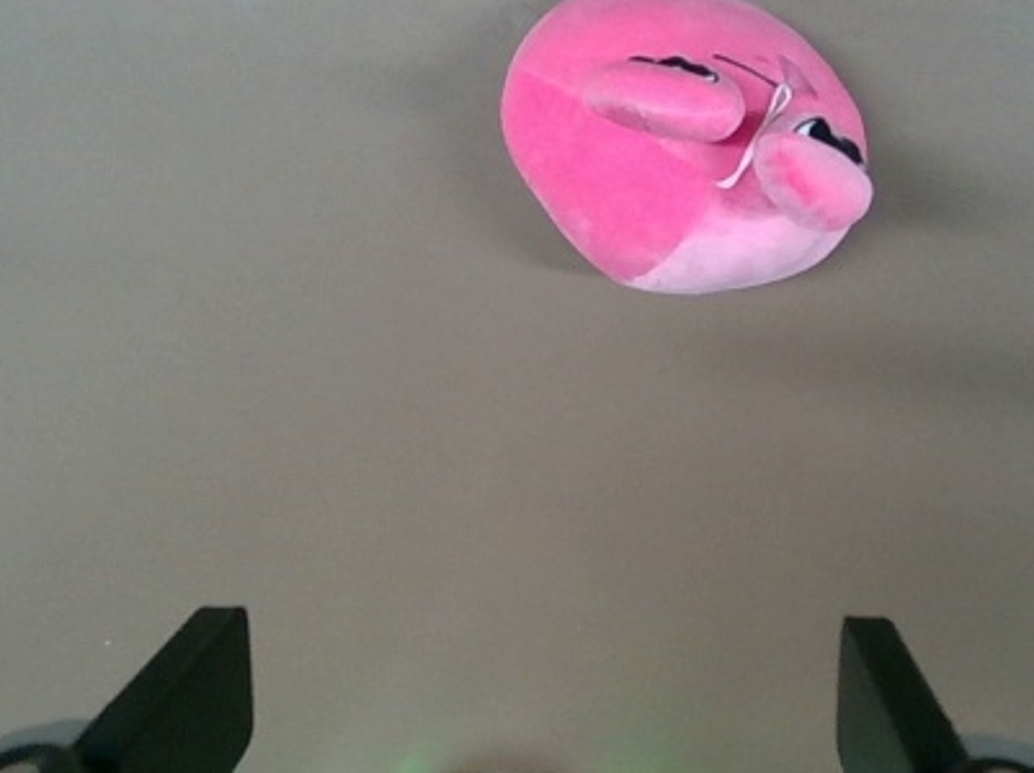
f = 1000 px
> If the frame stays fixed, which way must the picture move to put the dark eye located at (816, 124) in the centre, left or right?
left
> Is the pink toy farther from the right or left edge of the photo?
left
